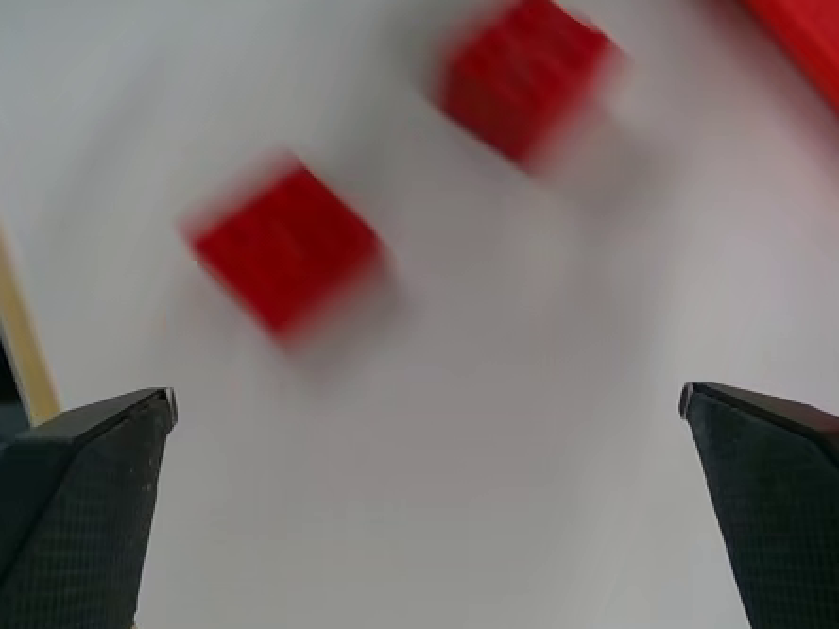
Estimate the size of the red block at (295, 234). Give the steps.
Real size ≈ 3.0 cm
Edge pixels: (231, 290), (337, 199)
Size in the image = √((337 - 231)² + (290 - 199)²) = 140 px
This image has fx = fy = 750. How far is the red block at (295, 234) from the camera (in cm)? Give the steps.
Depth = focal length × real size / size in the image = 750 × 3.0 / 140 = 16.1 cm
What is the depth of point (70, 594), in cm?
7.0
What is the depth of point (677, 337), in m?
0.165
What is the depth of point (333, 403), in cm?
15.8
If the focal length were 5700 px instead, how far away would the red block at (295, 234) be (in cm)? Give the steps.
Depth = focal length × real size / size in the image = 5700 × 3.0 / 140 = 122.1 cm
